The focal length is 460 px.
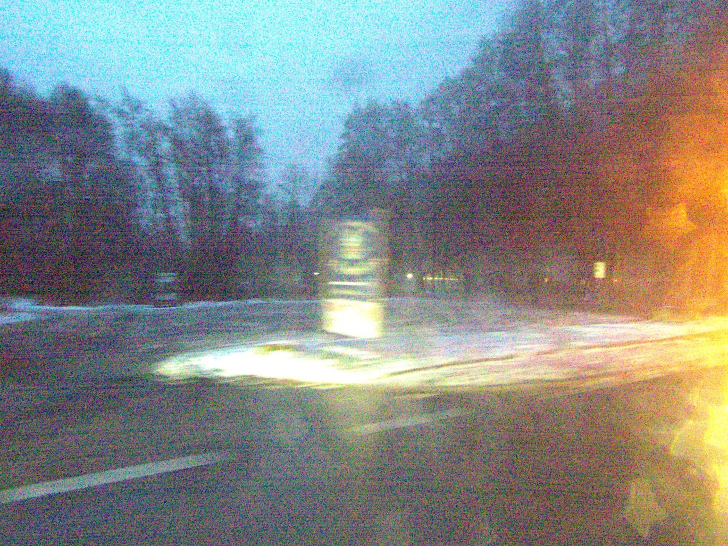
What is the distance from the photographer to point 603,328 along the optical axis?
12617 mm

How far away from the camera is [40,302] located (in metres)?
27.4

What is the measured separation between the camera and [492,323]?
15.0 meters

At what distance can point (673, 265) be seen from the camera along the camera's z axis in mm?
37710

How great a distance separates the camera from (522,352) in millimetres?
8725

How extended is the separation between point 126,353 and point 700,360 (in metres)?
10.9

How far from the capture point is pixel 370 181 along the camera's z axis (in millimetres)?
54012

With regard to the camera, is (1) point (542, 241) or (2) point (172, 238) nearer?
(1) point (542, 241)

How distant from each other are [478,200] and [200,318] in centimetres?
2918

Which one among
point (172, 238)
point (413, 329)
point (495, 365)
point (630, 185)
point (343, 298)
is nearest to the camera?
point (495, 365)

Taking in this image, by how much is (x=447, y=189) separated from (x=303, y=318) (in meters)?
29.4

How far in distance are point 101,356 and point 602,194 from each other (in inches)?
1084

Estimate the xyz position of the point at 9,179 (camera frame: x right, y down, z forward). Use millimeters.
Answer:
(-28651, -7288, 35712)

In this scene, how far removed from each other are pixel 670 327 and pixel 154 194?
3881 cm

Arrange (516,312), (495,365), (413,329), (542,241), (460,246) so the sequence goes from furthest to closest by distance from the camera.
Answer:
1. (460,246)
2. (542,241)
3. (516,312)
4. (413,329)
5. (495,365)

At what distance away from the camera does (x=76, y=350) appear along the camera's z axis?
9.28 m

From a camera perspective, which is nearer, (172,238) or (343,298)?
(343,298)

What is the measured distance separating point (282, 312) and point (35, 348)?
10171 millimetres

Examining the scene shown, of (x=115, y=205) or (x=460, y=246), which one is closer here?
(x=115, y=205)

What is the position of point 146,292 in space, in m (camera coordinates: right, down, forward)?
(-13.84, 1.23, 28.68)

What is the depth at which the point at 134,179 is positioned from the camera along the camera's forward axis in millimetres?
40341

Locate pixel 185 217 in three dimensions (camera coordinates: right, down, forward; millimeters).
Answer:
(-17168, -5157, 43621)

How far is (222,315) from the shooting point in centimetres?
1787
